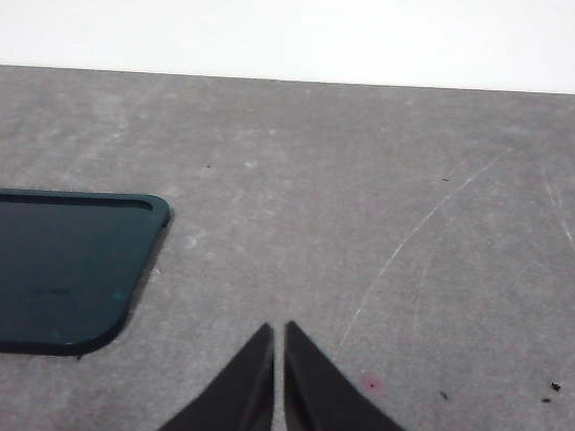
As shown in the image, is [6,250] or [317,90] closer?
[6,250]

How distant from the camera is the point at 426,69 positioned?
66.8cm

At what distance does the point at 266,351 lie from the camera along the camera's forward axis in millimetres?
104

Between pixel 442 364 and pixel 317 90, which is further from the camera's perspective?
pixel 317 90

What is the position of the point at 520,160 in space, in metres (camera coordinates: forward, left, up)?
(0.495, -0.237, 0.056)

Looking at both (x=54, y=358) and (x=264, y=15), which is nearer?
(x=54, y=358)

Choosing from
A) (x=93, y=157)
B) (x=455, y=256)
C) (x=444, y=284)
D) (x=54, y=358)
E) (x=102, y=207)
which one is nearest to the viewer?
(x=54, y=358)

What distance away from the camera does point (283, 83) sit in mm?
676

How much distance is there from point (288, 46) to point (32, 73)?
35.6 centimetres

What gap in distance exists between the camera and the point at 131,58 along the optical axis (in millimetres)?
672

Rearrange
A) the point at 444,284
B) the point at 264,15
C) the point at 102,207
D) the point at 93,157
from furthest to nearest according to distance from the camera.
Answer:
1. the point at 264,15
2. the point at 93,157
3. the point at 102,207
4. the point at 444,284

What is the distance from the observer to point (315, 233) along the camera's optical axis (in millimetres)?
367

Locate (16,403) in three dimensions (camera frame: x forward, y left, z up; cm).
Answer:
(23.0, 13.2, -9.2)

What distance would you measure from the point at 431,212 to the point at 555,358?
0.156 metres

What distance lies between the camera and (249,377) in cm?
9.1

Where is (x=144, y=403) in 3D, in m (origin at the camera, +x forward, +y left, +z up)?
(0.234, 0.071, -0.093)

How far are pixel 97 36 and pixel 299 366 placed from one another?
2.224ft

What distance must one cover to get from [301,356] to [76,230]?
29.7cm

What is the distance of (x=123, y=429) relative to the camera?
222 mm

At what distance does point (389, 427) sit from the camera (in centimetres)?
7.5

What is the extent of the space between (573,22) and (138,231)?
24.12 inches

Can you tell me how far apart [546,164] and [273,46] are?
372mm

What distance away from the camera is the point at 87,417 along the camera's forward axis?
226mm
